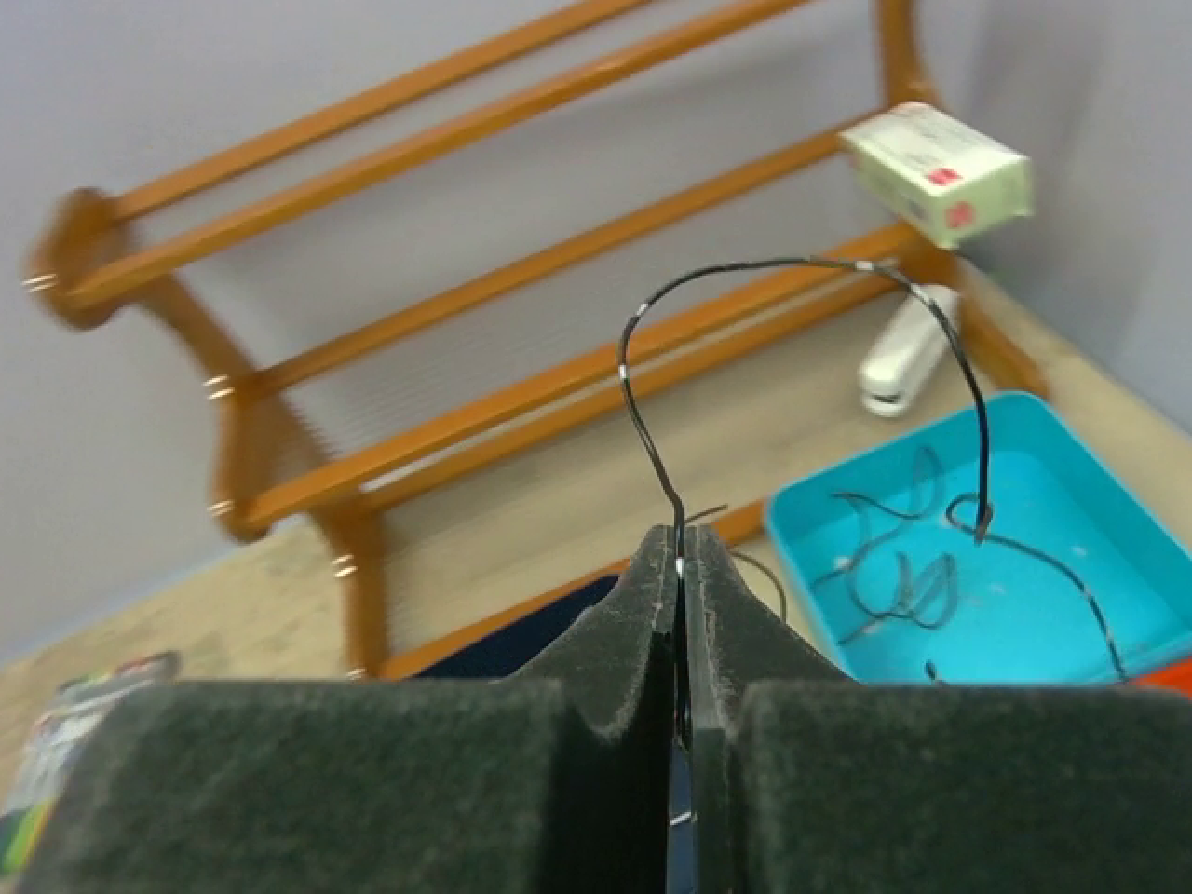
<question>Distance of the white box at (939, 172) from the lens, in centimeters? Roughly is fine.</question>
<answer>43 centimeters</answer>
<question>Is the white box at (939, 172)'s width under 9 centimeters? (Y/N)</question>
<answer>Y</answer>
